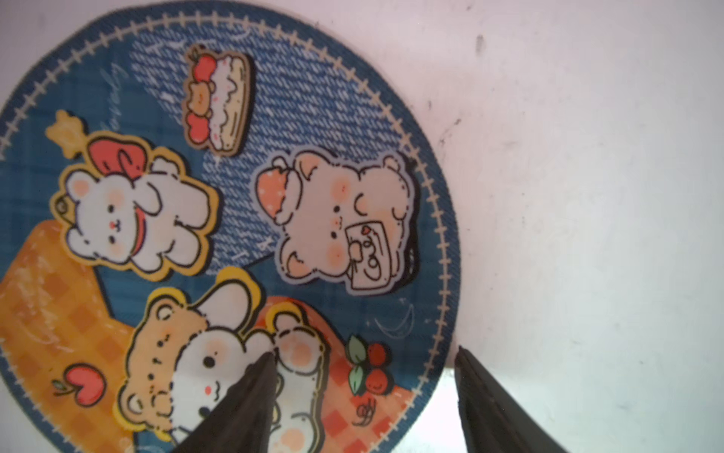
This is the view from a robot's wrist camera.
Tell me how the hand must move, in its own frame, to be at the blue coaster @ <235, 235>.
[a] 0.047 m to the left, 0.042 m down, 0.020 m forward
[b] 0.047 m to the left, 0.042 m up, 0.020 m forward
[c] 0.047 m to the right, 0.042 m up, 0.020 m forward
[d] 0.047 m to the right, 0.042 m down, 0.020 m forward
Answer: b
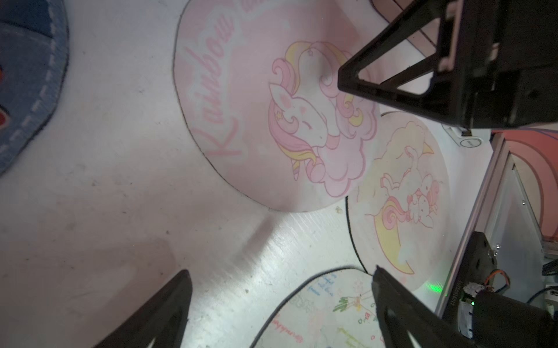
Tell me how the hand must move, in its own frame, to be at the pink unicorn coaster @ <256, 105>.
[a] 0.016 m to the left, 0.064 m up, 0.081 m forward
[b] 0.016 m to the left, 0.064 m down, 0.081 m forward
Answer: a
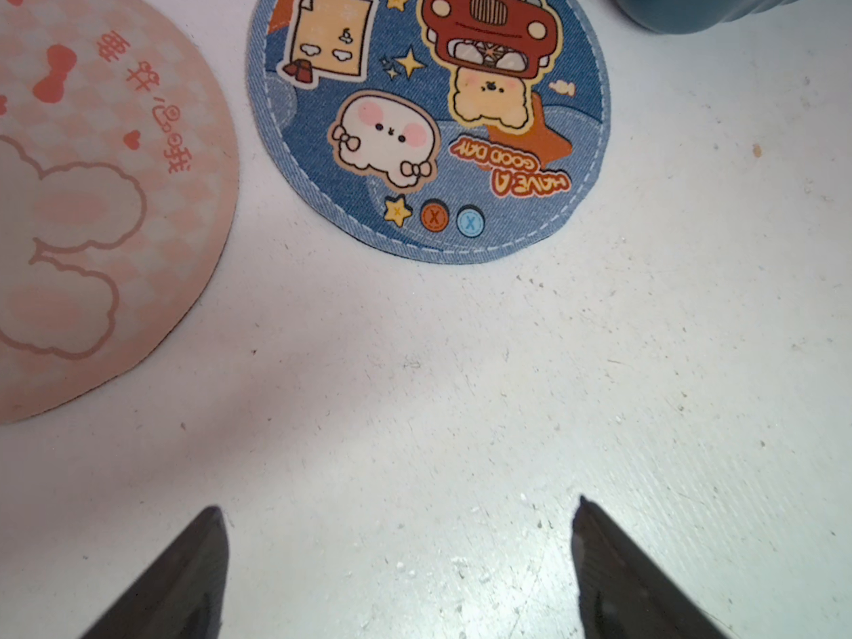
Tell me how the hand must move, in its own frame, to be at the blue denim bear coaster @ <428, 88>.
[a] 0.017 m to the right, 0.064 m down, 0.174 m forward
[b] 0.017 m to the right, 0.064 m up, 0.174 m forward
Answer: b
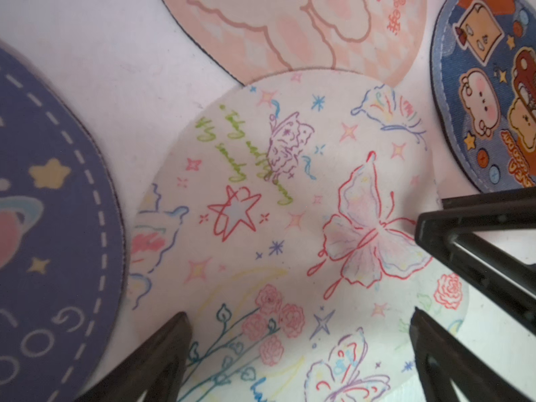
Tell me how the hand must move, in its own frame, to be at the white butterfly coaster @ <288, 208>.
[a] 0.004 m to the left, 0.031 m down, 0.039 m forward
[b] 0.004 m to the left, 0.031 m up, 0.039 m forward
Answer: b
